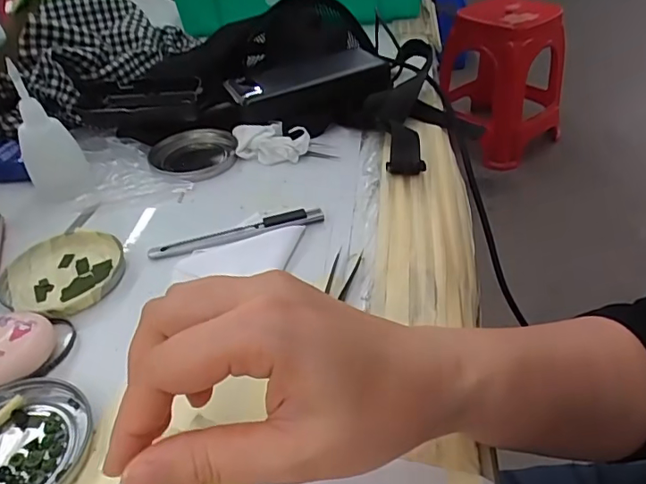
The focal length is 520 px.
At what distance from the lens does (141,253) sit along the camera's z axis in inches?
14.90

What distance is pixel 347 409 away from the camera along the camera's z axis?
0.575 feet

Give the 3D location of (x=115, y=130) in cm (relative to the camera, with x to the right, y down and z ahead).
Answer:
(-19.7, -10.6, 50.0)

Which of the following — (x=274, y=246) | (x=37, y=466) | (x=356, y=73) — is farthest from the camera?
(x=356, y=73)

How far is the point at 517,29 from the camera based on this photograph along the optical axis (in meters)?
1.762

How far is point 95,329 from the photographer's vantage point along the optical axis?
33.0cm

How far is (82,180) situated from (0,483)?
0.266 metres

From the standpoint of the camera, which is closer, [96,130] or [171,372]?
[171,372]

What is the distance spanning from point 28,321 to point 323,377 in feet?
0.700

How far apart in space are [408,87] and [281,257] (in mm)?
246

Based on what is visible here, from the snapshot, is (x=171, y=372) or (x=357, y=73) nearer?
(x=171, y=372)

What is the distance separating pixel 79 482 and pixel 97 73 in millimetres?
408

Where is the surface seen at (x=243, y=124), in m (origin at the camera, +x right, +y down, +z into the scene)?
(-0.073, -0.108, 0.479)

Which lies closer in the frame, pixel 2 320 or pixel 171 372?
pixel 171 372

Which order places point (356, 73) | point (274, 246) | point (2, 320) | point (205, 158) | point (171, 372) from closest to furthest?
1. point (171, 372)
2. point (2, 320)
3. point (274, 246)
4. point (356, 73)
5. point (205, 158)

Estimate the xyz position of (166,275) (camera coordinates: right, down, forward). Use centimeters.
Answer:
(-10.6, 2.3, 35.5)

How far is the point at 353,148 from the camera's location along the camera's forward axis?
469 mm

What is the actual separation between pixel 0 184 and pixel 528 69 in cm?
166.8

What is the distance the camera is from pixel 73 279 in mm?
361

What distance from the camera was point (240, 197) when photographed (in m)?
0.426

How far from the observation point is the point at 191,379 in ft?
0.568

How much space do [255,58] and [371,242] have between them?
0.392 meters

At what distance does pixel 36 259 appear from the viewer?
1.231 feet
